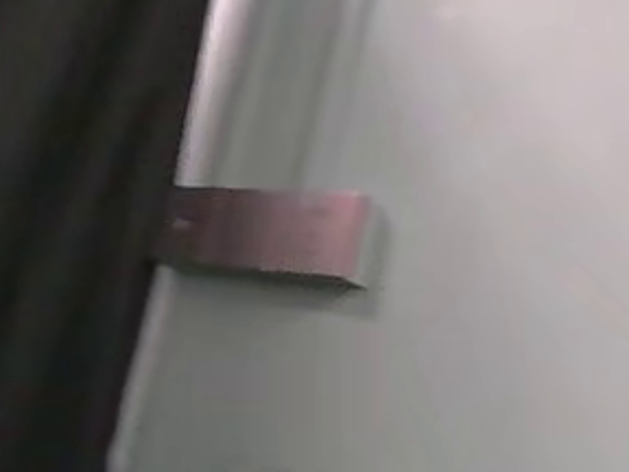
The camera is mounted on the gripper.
Is the spot at pixel (22, 398) in front of the spot at pixel (592, 272), as seen from the camera? Reply YES or NO.
=> NO
whether the spot at pixel (193, 217) is farther from the viewer than the spot at pixel (575, 103)
Reply YES or NO.
=> YES
How much is the distance from the spot at pixel (610, 182) to the spot at pixel (112, 77)?
=> about 54.1 centimeters
Which is closest to the camera between the spot at pixel (610, 182) and the spot at pixel (127, 411)?
=> the spot at pixel (610, 182)
Tell me the distance between the camera and the spot at pixel (112, 77).
=> about 95.1 centimeters
